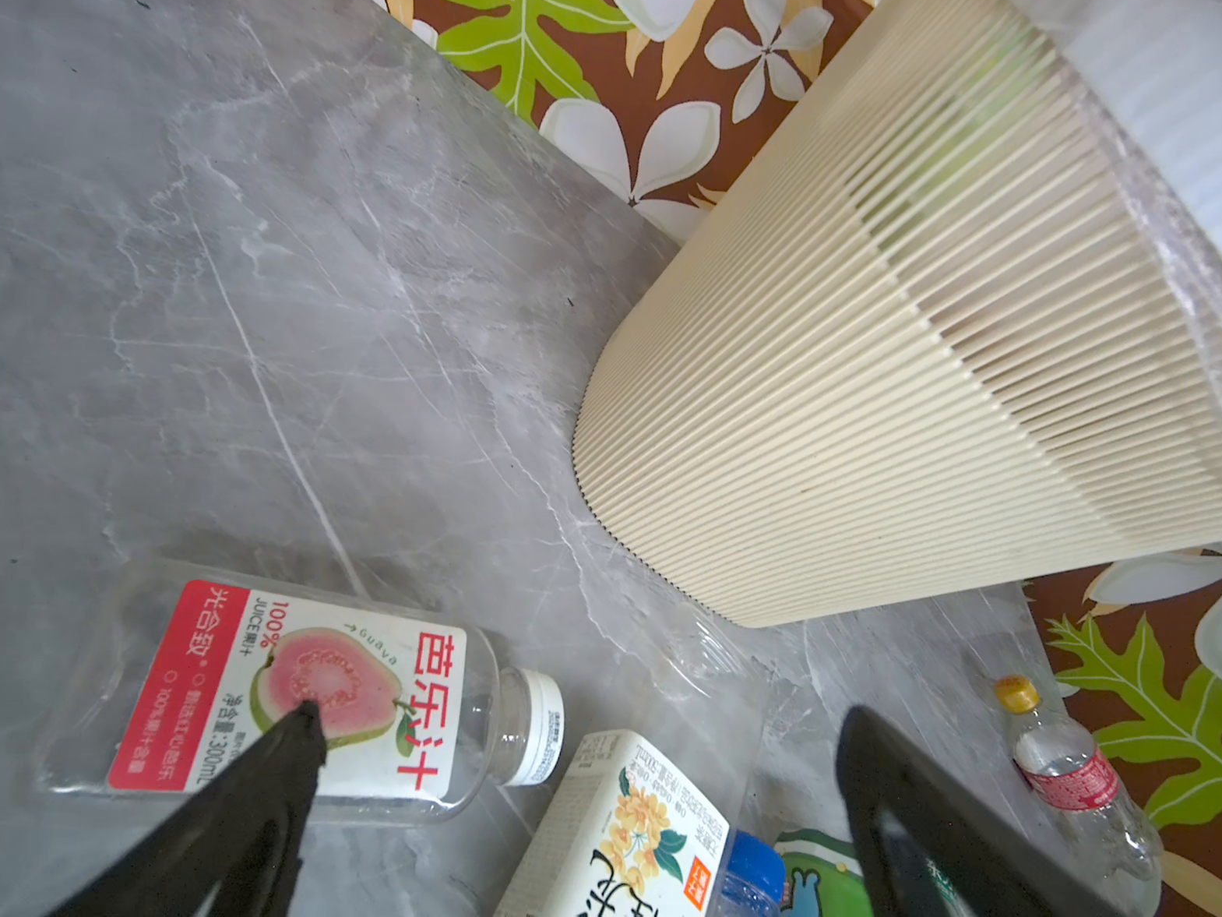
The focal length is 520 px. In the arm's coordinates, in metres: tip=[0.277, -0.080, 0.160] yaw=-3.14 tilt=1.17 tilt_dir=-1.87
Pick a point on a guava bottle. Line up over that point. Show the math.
Guava bottle: pixel (218, 646)
Going straight down, the gripper lands at: (389, 778)
Offset right in the picture ≈ -0.057 m
Offset up in the picture ≈ 0.029 m
Picture right, in the arm's axes = (cos(yaw), sin(yaw)) = (cos(-3.14), sin(-3.14)) = (-1.000, -0.002)
Picture up, in the arm's axes = (-sin(yaw), cos(yaw)) = (0.002, -1.000)
Move = offset right × picture right + offset up × picture up = -0.057 × (-1.000, -0.002) + 0.029 × (0.002, -1.000) = (0.057, -0.029) m
Goal = tip + move = (0.277, -0.080) + (0.057, -0.029) = (0.334, -0.109) m
Length of the move = √(0.057² + (-0.029)²) = 0.064 m
Already lined up (within 0.02 m)? 0.064 ≥ 0.02, so no
